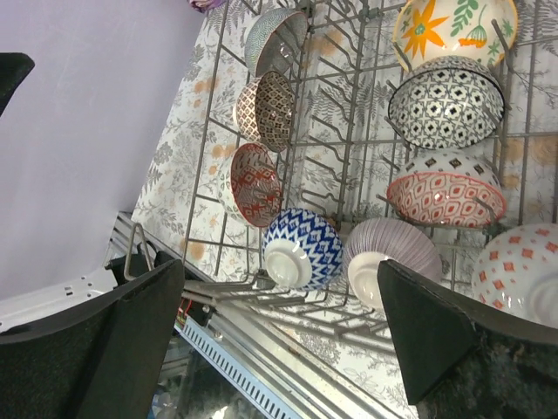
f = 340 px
Prompt: Which sits closer to the camera, the surface at (518, 61) or the surface at (202, 328), in this frame?
Response: The surface at (518, 61) is closer to the camera.

Prompt: Which sits closer to the camera, the surface at (363, 255) or the surface at (139, 125), in this frame?
Response: The surface at (363, 255) is closer to the camera.

Prompt: Which sits closer to the camera, the surface at (78, 273) or the surface at (125, 268), in this frame?
Response: The surface at (125, 268) is closer to the camera.

Prompt: Tell me how far into the scene the surface at (431, 383) sits, measured from the camera.
Response: 85 mm from the camera.

Prompt: Not the pixel distance, the real one: how far is the surface at (125, 268) from the surface at (139, 125)?
Response: roughly 409 mm

